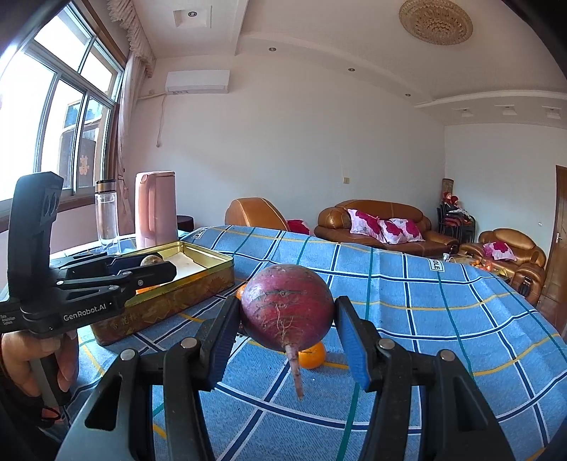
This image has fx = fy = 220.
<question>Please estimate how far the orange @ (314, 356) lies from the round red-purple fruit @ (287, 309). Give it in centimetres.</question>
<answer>13.6 cm</answer>
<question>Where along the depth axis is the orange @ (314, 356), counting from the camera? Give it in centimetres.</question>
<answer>20.0 cm</answer>
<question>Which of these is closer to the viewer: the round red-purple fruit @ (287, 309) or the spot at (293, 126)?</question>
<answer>the round red-purple fruit @ (287, 309)</answer>
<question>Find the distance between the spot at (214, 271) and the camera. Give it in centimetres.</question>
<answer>34.9 cm</answer>
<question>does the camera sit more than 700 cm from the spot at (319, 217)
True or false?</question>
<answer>false</answer>
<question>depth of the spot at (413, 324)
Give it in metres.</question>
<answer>0.277 m</answer>
